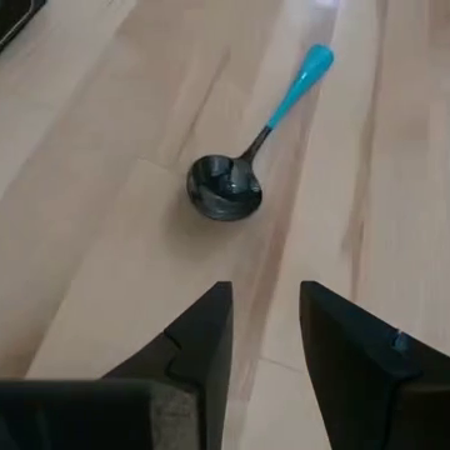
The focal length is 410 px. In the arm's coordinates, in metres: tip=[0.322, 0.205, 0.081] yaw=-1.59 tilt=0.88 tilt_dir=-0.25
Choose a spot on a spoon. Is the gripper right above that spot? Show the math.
Spoon: pixel (225, 191)
Spot straight below the gripper: (197, 354)
Error right in the picture ~ 0.006 m
Error up in the picture ~ 0.074 m
Picture right, in the arm's axes = (cos(yaw), sin(yaw)) = (cos(-1.59), sin(-1.59)) = (-0.019, -1.000)
Picture up, in the arm's axes = (-sin(yaw), cos(yaw)) = (1.000, -0.019)
Move = error right * picture right + error up * picture up = 0.006 * (-0.019, -1.000) + 0.074 * (1.000, -0.019) = (0.074, -0.007) m
Target = tip + move = (0.322, 0.205) + (0.074, -0.007) = (0.396, 0.198) m
Distance to move = sqrt(0.074**2 + (-0.007)**2) = 0.074 m
Lined up (within 0.02 m)? 0.074 >= 0.02, so no
